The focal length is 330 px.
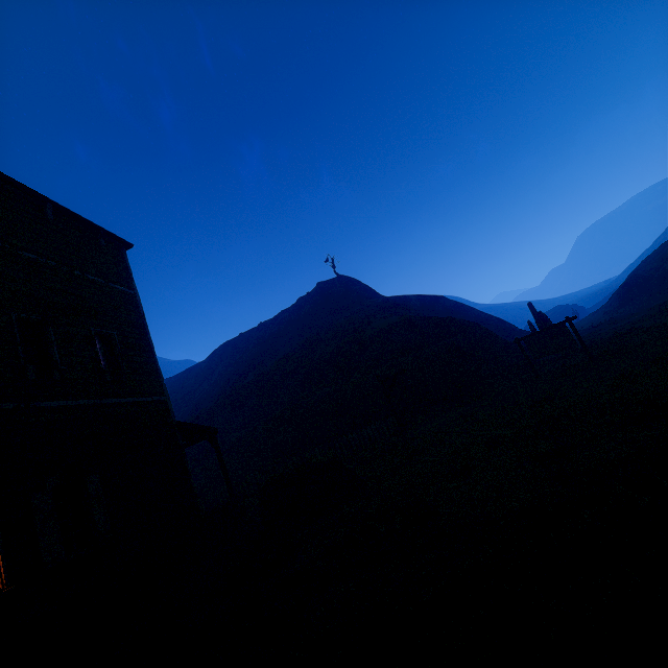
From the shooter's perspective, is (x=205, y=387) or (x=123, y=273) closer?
(x=123, y=273)

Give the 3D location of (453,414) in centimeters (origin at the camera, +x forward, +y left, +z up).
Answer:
(1516, -542, -367)

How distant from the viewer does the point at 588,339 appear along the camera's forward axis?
24.3m

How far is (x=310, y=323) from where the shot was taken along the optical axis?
44.7 metres

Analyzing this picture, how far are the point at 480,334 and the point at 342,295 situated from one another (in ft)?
84.0

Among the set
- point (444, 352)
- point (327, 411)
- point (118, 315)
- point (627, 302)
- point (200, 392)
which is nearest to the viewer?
point (118, 315)

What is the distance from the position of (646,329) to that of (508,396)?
29.2 feet

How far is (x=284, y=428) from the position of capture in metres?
21.0

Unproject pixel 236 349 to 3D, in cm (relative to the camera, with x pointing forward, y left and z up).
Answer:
(5519, 1613, -250)

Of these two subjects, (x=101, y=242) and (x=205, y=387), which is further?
(x=205, y=387)

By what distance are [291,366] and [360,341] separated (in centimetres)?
777

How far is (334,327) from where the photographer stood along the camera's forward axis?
36094 millimetres

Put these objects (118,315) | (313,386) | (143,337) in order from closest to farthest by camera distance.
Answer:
1. (118,315)
2. (143,337)
3. (313,386)

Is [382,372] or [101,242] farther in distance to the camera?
[382,372]

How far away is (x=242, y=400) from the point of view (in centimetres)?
3112

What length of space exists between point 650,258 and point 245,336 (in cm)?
5983

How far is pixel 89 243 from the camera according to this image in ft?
35.5

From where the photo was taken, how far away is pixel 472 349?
22141 millimetres

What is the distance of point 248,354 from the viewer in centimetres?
4544

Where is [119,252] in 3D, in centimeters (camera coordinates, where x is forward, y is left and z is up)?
(1217, 782, 299)

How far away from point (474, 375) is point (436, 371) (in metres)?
2.33

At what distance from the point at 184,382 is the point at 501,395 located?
180ft

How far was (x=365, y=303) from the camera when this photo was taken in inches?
1654
